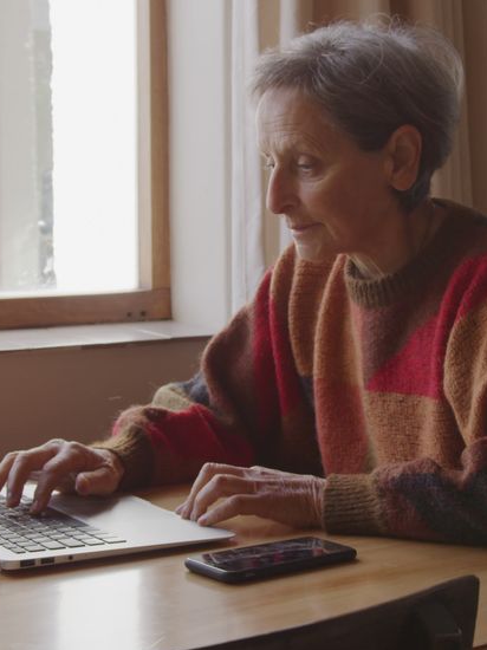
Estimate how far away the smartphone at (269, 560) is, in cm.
116.4
